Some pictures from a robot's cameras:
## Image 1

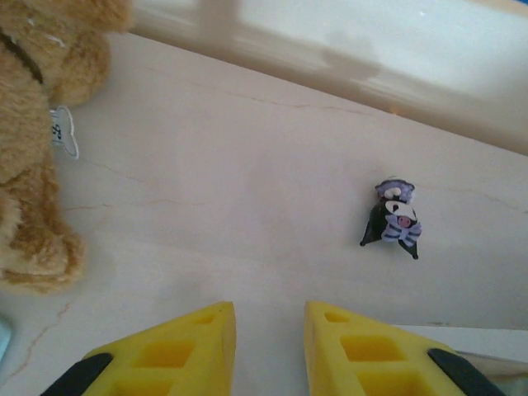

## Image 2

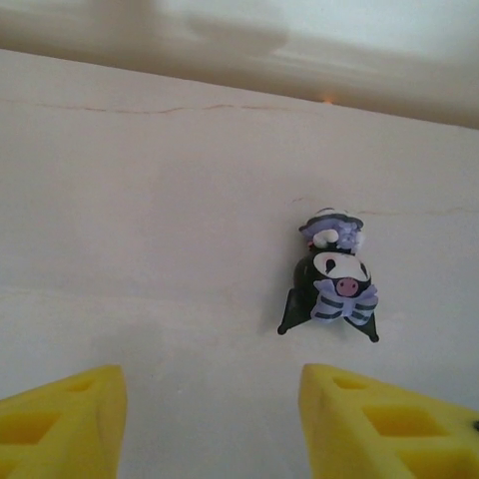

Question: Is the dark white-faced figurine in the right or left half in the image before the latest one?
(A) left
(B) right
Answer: (B)

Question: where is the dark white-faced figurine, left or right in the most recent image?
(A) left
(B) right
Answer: (B)

